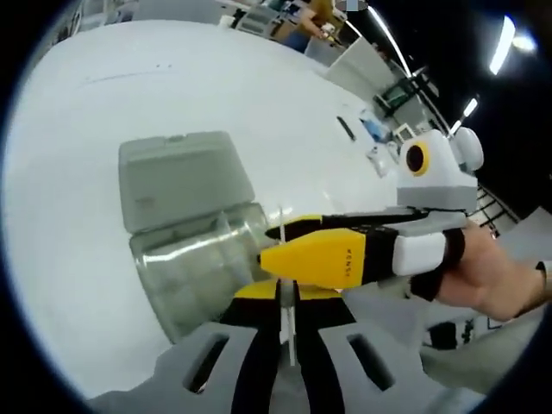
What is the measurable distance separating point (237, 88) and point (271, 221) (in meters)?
0.34

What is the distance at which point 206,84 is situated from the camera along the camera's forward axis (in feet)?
1.08

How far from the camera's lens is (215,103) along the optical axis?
0.32 metres

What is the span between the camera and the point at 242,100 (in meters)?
0.37

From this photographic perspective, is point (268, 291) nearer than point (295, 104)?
Yes

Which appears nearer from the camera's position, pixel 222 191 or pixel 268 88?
pixel 222 191

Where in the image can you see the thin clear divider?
[287,332]

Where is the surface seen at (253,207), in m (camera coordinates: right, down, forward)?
(-0.038, 0.007, 0.224)

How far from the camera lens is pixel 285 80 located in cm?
55.7

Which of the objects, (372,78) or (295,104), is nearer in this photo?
(295,104)

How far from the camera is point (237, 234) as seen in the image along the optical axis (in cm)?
24.3

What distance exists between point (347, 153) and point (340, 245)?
1.748 feet

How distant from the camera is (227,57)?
1.431 ft

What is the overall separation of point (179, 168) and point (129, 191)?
75 mm

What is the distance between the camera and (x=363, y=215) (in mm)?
151

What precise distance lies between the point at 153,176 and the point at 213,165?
0.284 feet

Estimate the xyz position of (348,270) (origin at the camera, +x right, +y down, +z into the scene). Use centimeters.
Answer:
(2.8, 3.0, 7.3)

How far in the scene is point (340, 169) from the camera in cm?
47.2

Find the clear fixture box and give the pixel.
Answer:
(194, 269)

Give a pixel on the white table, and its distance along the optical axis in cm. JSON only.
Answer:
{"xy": [216, 96], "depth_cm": 33.2}
